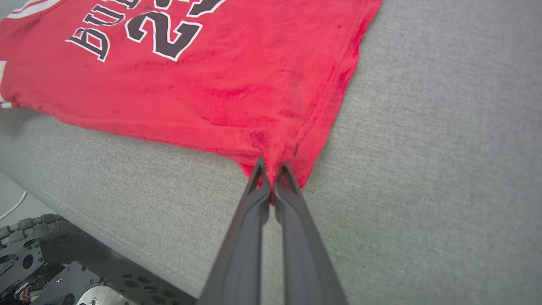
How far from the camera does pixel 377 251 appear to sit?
0.13 m

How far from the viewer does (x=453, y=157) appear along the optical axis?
0.447 ft

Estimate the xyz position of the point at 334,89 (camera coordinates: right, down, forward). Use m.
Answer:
(0.049, -0.047, 0.156)

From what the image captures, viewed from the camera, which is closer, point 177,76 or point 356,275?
point 356,275

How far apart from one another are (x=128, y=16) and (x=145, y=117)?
0.13m

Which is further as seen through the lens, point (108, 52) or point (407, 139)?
point (108, 52)

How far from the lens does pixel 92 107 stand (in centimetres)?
18.6

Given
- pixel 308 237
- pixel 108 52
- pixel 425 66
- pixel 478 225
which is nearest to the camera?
pixel 308 237

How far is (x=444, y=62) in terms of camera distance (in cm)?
15.7

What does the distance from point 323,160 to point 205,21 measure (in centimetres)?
17.1

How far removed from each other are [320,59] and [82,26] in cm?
26.8

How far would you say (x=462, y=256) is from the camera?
121 millimetres

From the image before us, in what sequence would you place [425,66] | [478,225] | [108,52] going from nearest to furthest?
[478,225] → [425,66] → [108,52]

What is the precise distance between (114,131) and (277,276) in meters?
0.18

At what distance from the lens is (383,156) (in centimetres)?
14.2

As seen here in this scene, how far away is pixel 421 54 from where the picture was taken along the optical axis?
0.529ft

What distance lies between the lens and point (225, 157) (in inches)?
6.18

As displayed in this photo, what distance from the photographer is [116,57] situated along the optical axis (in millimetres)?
199

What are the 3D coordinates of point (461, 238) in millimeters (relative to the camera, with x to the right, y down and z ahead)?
(120, 54, 124)

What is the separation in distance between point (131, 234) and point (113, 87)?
13.4cm

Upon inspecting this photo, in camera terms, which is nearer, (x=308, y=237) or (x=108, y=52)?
(x=308, y=237)

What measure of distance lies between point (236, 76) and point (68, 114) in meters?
0.17

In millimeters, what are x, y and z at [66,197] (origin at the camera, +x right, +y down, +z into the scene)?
(-182, 41, 178)
